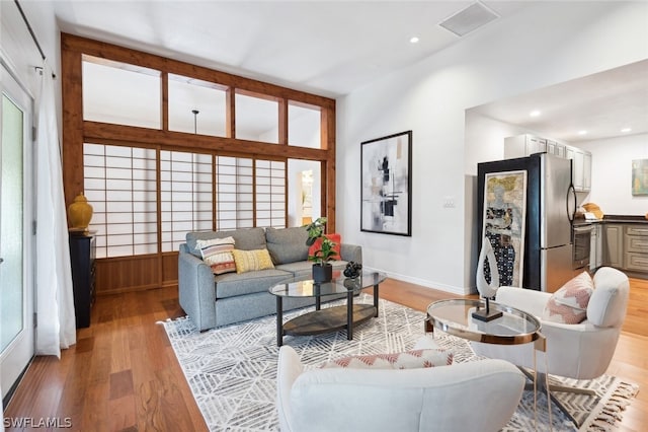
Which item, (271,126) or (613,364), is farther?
(271,126)

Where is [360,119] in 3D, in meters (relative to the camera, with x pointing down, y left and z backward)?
(-1.69, -0.65, -5.64)

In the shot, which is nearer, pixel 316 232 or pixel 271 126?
pixel 316 232

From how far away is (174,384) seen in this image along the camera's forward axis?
6.94 ft

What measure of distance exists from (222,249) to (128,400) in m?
1.64

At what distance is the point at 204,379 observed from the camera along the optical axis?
2.16 m

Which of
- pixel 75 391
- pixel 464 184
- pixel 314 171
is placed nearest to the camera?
pixel 75 391

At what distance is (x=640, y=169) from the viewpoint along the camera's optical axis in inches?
211

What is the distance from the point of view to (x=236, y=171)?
18.1 feet

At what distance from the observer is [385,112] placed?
5184 millimetres

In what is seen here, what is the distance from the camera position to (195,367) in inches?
91.5

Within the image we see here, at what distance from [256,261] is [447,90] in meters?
3.28

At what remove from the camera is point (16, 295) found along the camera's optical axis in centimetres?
229

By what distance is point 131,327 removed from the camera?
3111mm

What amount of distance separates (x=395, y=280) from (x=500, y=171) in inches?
84.2

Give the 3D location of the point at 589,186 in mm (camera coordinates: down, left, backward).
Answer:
(-544, -4841, -5883)

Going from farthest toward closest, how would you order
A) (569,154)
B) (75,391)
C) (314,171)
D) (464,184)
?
1. (314,171)
2. (569,154)
3. (464,184)
4. (75,391)

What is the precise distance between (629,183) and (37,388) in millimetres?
8012

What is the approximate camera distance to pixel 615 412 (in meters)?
1.80

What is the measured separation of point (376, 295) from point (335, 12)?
300 cm

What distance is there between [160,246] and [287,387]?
4293 millimetres

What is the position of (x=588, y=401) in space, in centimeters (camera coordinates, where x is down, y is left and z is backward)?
(109, -155, -190)

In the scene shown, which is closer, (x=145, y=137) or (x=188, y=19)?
(x=188, y=19)
